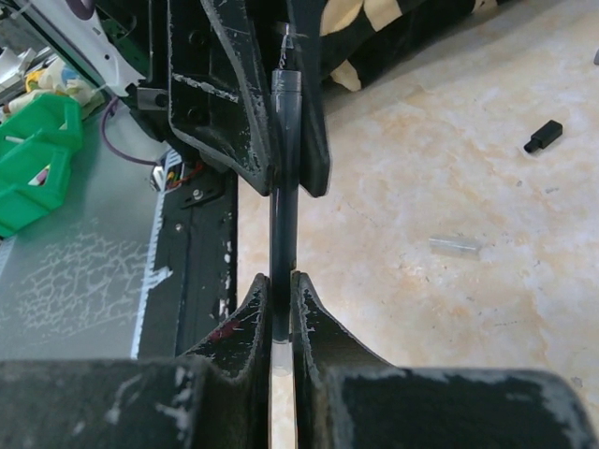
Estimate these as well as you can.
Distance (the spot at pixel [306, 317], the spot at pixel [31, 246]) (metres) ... 0.739
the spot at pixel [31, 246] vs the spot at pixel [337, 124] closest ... spot at pixel [337, 124]
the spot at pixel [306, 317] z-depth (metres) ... 0.101
